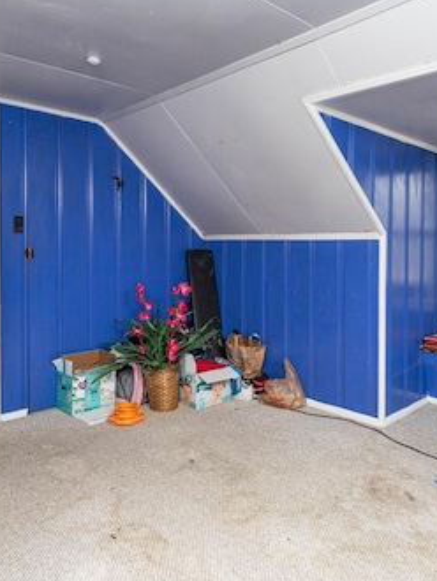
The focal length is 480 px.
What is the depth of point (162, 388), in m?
3.522
